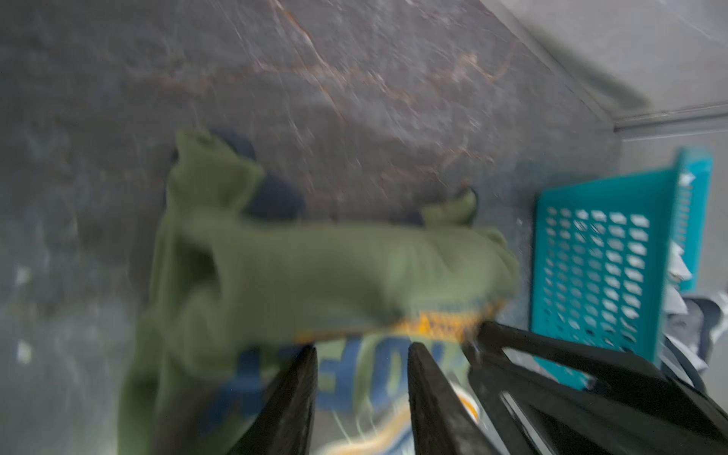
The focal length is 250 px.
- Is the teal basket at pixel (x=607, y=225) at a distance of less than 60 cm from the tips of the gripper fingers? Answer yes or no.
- Yes
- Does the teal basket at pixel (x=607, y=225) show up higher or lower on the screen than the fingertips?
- Higher
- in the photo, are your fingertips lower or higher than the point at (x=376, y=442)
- Higher
